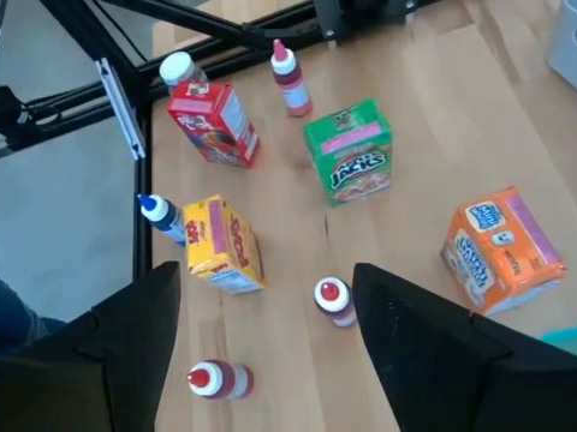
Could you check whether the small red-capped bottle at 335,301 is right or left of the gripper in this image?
Right.

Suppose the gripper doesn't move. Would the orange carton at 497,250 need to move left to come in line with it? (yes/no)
Yes.

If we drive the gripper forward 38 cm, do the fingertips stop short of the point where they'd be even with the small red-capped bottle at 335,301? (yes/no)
No.

